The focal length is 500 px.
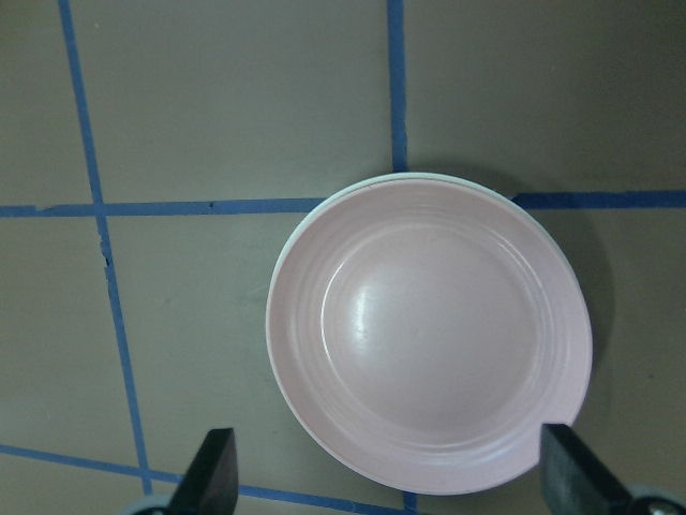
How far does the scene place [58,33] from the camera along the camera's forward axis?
0.37m

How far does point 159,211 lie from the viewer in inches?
15.07

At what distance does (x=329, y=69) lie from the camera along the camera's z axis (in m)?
0.32

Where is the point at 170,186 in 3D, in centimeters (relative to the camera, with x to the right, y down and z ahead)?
(-13.2, -5.5, 37.5)

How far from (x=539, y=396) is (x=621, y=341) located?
2.38 inches

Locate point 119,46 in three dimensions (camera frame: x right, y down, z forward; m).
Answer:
(-0.163, -0.154, 0.358)

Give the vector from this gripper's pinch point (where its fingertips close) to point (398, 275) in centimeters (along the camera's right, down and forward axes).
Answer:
(2.3, -4.7, 17.2)

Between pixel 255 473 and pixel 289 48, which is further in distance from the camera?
pixel 255 473

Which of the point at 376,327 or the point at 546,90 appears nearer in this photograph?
the point at 546,90

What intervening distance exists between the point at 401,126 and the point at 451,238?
0.08m

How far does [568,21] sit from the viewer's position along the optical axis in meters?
0.28

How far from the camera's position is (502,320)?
320 millimetres

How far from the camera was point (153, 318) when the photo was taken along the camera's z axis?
0.41m

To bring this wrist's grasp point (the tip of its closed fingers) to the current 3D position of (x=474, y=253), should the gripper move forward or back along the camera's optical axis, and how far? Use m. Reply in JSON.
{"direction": "forward", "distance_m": 0.153}

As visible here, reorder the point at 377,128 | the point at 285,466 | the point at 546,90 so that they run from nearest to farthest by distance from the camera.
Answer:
the point at 546,90 → the point at 377,128 → the point at 285,466

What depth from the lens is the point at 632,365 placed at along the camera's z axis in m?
0.31

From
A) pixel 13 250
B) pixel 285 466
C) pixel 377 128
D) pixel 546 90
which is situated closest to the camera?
pixel 546 90

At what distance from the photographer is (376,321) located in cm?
34.5

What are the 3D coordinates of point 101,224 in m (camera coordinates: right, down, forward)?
(-0.197, -0.028, 0.401)

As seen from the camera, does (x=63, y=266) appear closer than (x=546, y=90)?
No

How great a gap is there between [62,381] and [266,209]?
0.27m

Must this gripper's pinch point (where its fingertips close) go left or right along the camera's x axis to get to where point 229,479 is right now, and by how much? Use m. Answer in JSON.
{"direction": "left", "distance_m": 0.045}

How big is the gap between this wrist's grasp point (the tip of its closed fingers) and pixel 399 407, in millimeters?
203

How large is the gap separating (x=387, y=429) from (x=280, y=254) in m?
0.15

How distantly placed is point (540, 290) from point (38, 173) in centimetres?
39.6

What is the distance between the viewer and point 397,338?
34.4 cm

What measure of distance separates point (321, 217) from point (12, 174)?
0.29m
